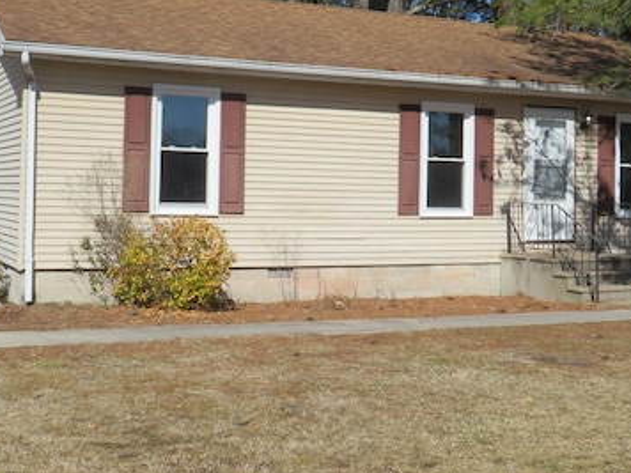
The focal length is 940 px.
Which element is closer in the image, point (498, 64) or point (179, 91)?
point (179, 91)

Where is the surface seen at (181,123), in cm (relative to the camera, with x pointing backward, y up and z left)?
(-1173, 143, 168)

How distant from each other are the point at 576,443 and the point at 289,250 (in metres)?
6.90

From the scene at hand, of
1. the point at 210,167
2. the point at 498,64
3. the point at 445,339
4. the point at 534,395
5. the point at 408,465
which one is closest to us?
the point at 408,465

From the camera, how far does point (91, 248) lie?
11.2m

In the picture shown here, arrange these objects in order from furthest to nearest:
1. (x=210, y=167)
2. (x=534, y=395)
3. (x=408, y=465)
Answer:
(x=210, y=167) > (x=534, y=395) > (x=408, y=465)

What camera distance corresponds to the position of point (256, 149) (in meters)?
12.1

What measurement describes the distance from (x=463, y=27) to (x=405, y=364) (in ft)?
30.8

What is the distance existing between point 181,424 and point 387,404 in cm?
149

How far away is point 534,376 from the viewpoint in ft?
25.8

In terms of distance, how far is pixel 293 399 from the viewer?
270 inches

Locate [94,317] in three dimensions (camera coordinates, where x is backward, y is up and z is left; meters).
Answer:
(-10.63, -0.91, 2.48)

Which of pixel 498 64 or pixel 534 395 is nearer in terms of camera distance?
pixel 534 395

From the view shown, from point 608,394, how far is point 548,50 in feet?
31.4

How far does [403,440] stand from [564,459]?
96cm

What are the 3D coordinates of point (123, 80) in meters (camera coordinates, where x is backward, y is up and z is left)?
(-11.29, 1.89, 2.34)

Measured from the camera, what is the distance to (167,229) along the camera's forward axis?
11.1 m

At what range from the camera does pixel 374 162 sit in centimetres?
1279

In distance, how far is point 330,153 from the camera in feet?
41.2

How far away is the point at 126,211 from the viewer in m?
11.4

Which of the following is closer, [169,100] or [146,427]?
[146,427]

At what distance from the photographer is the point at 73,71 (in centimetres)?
1104

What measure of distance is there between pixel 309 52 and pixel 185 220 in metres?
2.98
